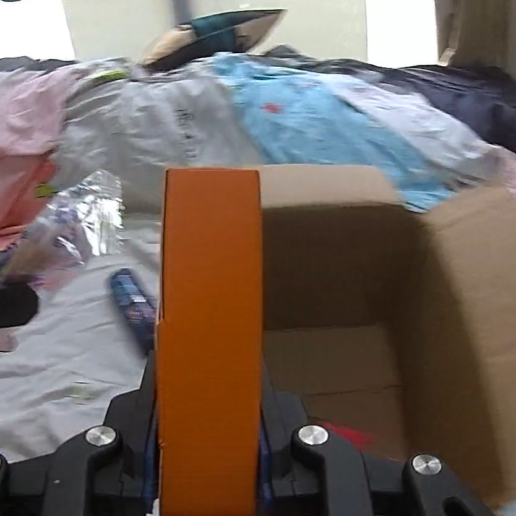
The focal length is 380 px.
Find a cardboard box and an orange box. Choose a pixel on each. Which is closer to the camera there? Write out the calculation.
Cardboard box: pixel (438, 332), depth ≈ 24.8 cm
Orange box: pixel (208, 332), depth ≈ 7.9 cm
Compare the depths: 7.9 < 24.8
Closer: orange box
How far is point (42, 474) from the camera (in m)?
0.067
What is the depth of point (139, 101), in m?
0.618
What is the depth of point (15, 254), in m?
0.135
